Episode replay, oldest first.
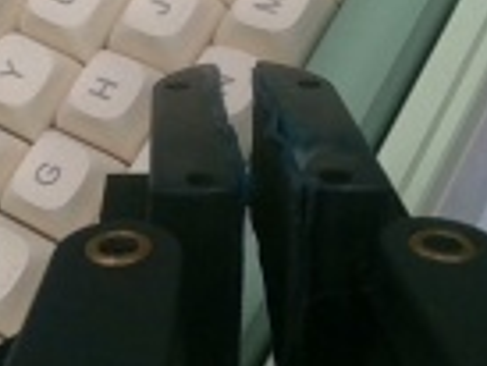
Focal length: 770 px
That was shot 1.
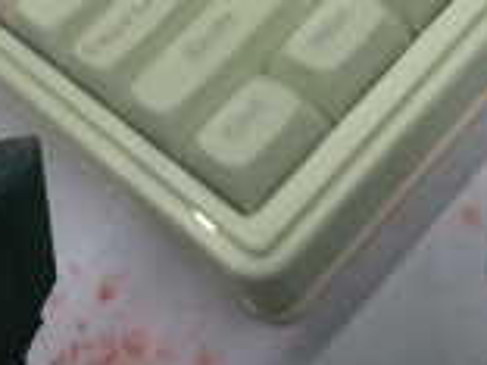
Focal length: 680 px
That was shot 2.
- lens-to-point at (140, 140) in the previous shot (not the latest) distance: 14.1cm
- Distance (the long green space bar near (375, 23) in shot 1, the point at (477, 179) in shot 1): 3.8cm
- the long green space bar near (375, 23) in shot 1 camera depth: 14.1cm
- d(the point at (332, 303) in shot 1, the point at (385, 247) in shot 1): 1.1cm
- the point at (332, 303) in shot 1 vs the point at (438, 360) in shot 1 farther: the point at (332, 303) in shot 1
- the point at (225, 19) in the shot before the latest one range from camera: 14.6cm
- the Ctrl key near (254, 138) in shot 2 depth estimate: 11.9cm
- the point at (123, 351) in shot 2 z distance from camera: 13.8cm
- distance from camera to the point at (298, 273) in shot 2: 12.1cm
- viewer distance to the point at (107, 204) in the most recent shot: 15.7cm
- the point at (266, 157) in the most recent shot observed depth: 11.8cm
